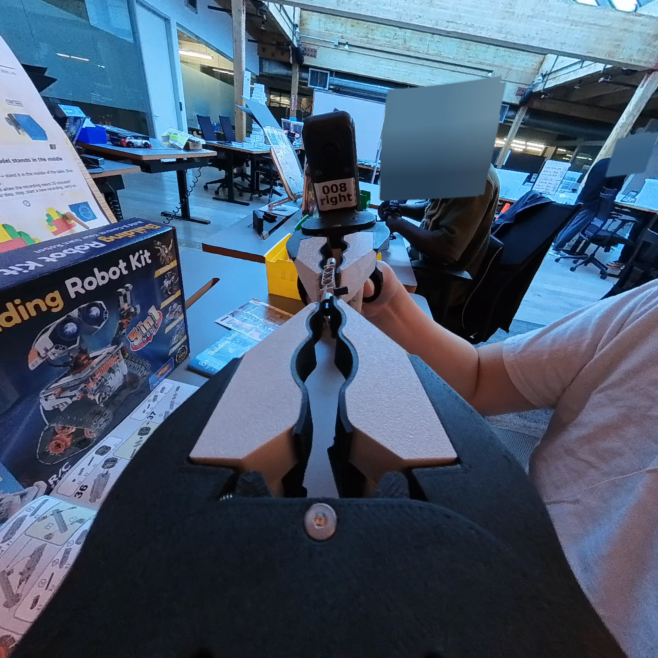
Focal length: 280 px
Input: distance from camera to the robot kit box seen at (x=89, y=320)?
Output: Approximately 28 cm.
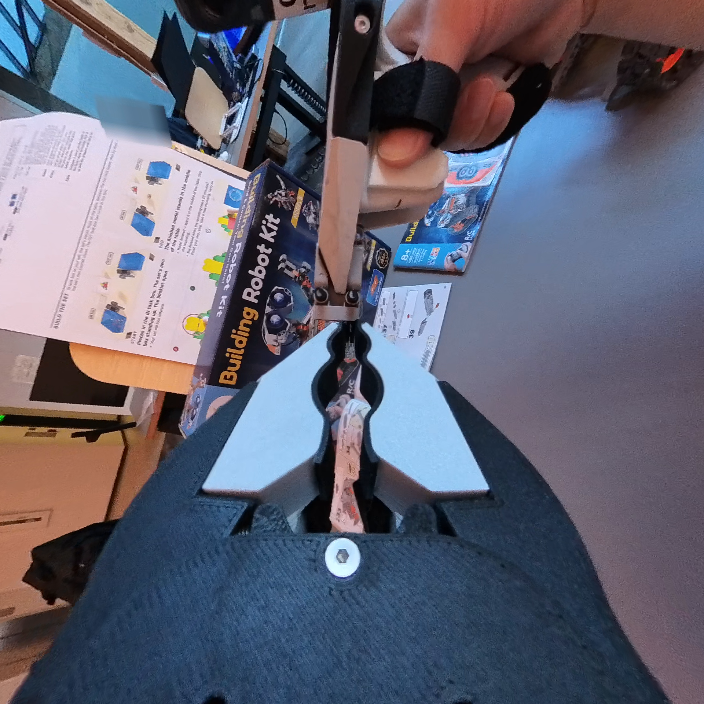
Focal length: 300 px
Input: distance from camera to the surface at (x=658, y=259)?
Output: Approximately 24 cm.
